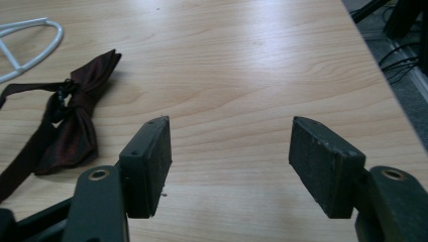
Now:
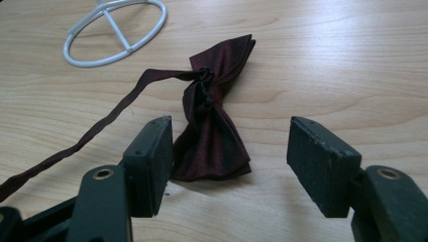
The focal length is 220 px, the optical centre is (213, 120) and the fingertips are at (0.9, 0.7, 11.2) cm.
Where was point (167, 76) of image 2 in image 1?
[27, 88]
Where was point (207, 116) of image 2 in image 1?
[69, 118]
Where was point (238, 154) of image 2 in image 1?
[88, 146]
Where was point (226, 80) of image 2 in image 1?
[91, 88]
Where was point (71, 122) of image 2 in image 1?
out of view
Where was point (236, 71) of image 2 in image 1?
[101, 80]
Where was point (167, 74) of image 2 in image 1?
[27, 86]
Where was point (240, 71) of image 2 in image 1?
[106, 79]
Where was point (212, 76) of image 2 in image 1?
[77, 85]
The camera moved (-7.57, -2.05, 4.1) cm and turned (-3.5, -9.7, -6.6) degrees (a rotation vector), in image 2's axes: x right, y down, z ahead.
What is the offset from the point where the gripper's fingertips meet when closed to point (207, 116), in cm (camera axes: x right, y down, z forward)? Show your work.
Same point in image 1: (69, 118)
Lens distortion: small
Corrected for the turn = (69, 118) rotated by (3.5, 9.7, 6.6) degrees = (119, 92)
Parallax in x = 119 − 207 = -88 px
Pixels from centre = 119 − 213 = -94 px
Depth = (focal length × move right − pixels from centre × move ahead) ÷ parallax = (220 × (-7.57) − (-94) × 4.1) ÷ (-88) = (-1665.4 − (-385.4)) ÷ (-88) = -1280 ÷ (-88) = 14.5 cm
Right of the camera = (x − centre x) × depth ÷ focal length = (207 − 213) × 14.5 ÷ 220 = -0.4 cm
Down from the camera = (y − centre y) × depth ÷ focal length = (116 − 120) × 14.5 ÷ 220 = -0.3 cm
From the fingertips = (right, down, depth) − fingertips = (-0.4, -0.3, 14.5) − (0.9, 0.7, 11.2) = (-1.3, -1.0, 3.3) cm
Would closing now pinch that exact spot? no
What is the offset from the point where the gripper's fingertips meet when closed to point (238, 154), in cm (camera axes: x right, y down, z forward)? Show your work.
Same point in image 1: (88, 146)
Lens distortion: small
Corrected for the turn = (88, 146) rotated by (3.5, 9.7, 6.6) degrees = (132, 120)
Parallax in x = 132 − 238 = -106 px
Pixels from centre = 132 − 213 = -81 px
Depth = (focal length × move right − pixels from centre × move ahead) ÷ parallax = (220 × (-7.57) − (-81) × 4.1) ÷ (-106) = (-1665.4 − (-332.1)) ÷ (-106) = -1333.3 ÷ (-106) = 12.6 cm
Right of the camera = (x − centre x) × depth ÷ focal length = (238 − 213) × 12.6 ÷ 220 = 1.4 cm
Down from the camera = (y − centre y) × depth ÷ focal length = (154 − 120) × 12.6 ÷ 220 = 1.9 cm
From the fingertips = (right, down, depth) − fingertips = (1.4, 1.9, 12.6) − (0.9, 0.7, 11.2) = (0.5, 1.2, 1.4) cm
Would closing now pinch that exact spot? maybe
